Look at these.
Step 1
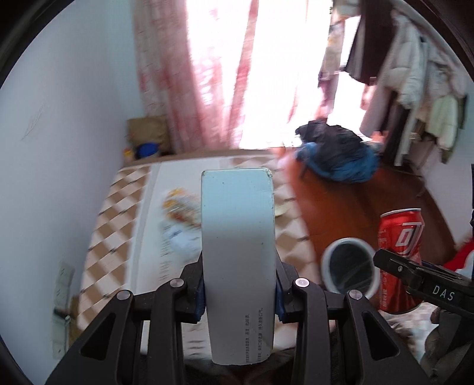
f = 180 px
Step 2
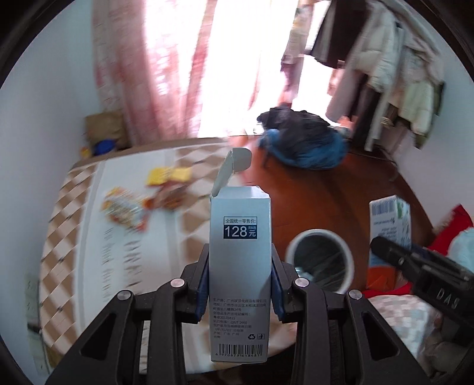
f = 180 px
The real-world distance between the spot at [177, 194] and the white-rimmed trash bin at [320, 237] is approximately 50.3 cm.
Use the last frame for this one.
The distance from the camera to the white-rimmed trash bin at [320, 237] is 59.9 cm.
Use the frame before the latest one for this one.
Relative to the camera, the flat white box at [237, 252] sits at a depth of 8.4 cm.
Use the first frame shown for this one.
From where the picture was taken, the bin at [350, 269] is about 64.1 cm away.
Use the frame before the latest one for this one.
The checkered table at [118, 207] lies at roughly 45.1 cm from the camera.
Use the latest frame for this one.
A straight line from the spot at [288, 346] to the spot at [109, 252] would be 39.6 cm long.
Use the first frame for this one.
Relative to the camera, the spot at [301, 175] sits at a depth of 112.8 cm.
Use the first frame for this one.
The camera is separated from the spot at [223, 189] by 8.6 cm.
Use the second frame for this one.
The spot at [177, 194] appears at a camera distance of 38.3 cm.
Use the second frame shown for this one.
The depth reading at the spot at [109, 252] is 30.0 cm.
